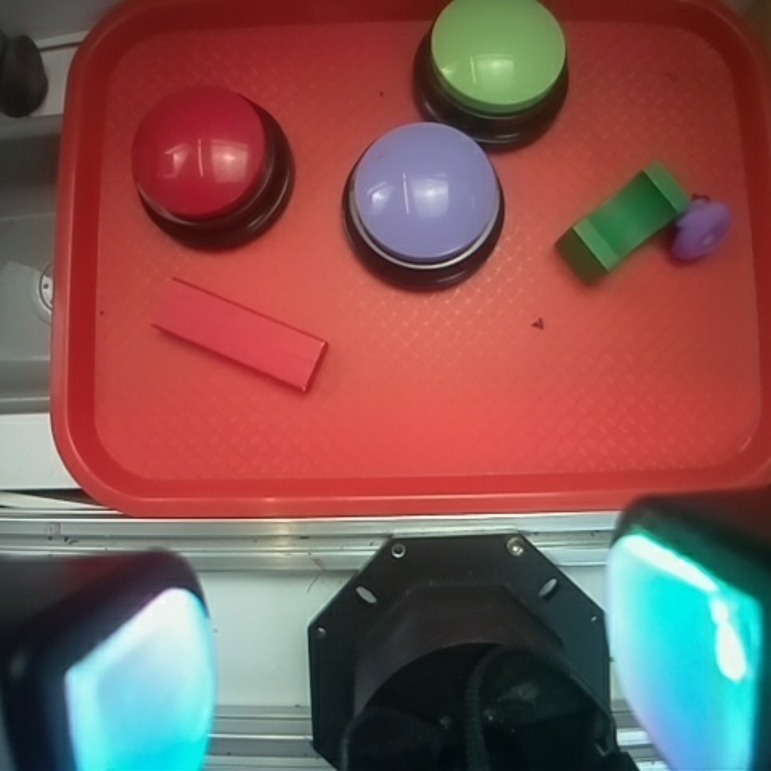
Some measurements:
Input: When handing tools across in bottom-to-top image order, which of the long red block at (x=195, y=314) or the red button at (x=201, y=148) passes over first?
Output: the long red block
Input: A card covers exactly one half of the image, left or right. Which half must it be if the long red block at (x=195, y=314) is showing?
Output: right
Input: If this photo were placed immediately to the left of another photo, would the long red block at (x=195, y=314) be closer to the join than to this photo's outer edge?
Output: no
